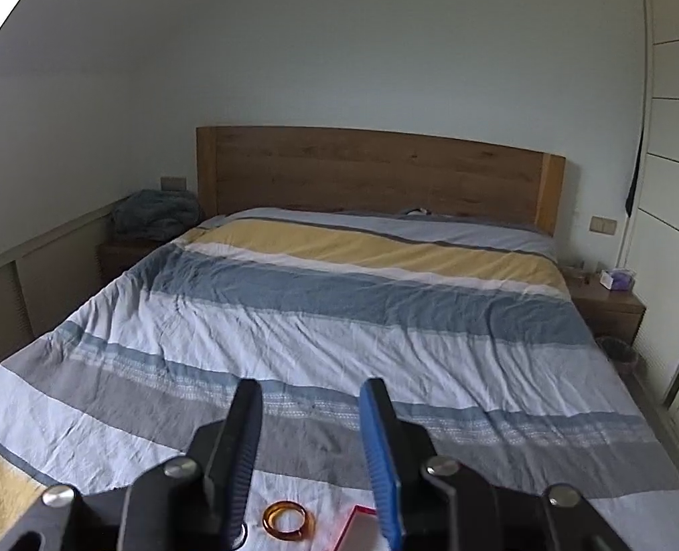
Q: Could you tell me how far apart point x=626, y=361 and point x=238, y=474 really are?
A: 6.8 feet.
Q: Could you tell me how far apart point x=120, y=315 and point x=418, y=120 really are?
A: 5.1 feet.
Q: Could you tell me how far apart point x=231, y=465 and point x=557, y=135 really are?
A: 7.0 feet.
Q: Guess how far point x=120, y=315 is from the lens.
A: 3.7 feet.
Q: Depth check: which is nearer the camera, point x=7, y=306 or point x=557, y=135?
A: Point x=7, y=306.
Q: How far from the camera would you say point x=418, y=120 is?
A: 6.1 feet.
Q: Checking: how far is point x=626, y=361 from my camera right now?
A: 5.1 feet.
